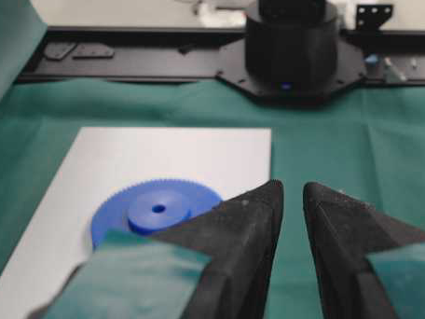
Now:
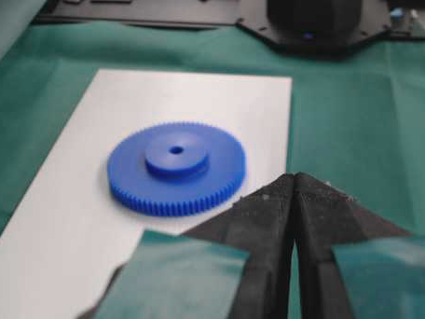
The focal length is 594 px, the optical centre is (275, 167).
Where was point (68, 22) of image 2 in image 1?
[51, 80]
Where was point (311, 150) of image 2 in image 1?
[292, 202]
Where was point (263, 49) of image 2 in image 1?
[242, 102]
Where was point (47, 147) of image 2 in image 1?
[31, 209]
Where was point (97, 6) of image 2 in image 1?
[79, 62]
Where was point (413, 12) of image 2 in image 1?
[387, 60]
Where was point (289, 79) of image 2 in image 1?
[268, 131]
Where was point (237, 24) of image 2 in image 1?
[216, 77]
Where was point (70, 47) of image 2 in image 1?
[53, 105]
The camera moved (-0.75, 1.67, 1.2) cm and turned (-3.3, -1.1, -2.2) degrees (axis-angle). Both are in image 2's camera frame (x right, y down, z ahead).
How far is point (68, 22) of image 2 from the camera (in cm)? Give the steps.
Same point in image 1: (51, 80)
Lens distortion: small
With the camera's turn undone = (51, 80) rotated by (3.3, 1.1, 2.2) degrees = (66, 37)
Parallax in y = 37 - 22 = 15 px
Pixels from centre = 37 - 167 = -130 px
Depth = (focal length × move down - pixels from centre × move ahead) / parallax = (594 × 1.67 - (-130) × 1.2) / 15 = (991.98 - (-156)) / 15 = 1147.98 / 15 = 76.5 cm
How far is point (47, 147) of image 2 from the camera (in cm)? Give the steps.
Same point in image 1: (31, 209)
Lens distortion: small
With the camera's turn undone = (31, 209) rotated by (3.3, 1.1, 2.2) degrees = (44, 165)
Parallax in y = 165 - 147 = 18 px
Pixels from centre = 165 - 167 = -2 px
Depth = (focal length × move down - pixels from centre × move ahead) / parallax = (594 × 1.67 - (-2) × 1.2) / 18 = (991.98 - (-2.4)) / 18 = 994.38 / 18 = 55.2 cm
